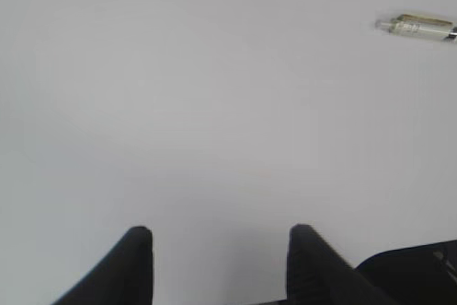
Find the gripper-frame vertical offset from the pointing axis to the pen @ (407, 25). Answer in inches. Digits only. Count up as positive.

1.1

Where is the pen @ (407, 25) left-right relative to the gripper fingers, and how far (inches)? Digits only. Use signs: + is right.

5.6

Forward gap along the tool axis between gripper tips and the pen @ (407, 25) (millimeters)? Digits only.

253

